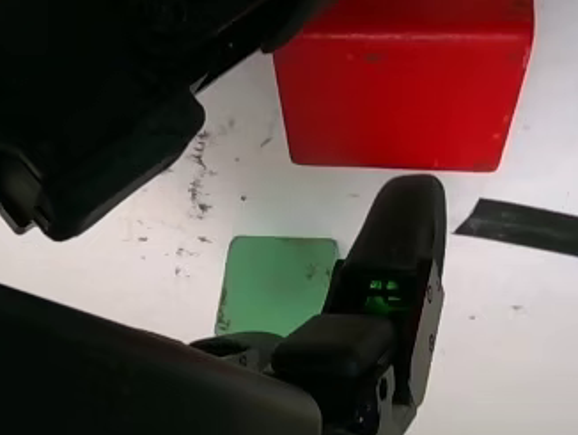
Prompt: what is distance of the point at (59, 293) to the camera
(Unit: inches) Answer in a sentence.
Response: Relative to the camera, the point at (59, 293) sits at a depth of 15.8 inches.

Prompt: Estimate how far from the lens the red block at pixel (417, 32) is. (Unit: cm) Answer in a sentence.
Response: Measured from the camera, the red block at pixel (417, 32) is 13.4 centimeters away.

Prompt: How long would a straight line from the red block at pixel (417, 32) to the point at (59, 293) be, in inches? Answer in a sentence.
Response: As the crow flies, the red block at pixel (417, 32) to the point at (59, 293) is 12.6 inches.

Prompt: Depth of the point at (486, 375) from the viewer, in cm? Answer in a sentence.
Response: The point at (486, 375) is at a depth of 43.2 centimeters.

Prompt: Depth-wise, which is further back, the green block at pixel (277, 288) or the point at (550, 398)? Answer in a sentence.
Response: Checking the green block at pixel (277, 288) against the point at (550, 398), the farther from the camera turns out to be the point at (550, 398).

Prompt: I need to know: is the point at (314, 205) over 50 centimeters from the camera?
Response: No

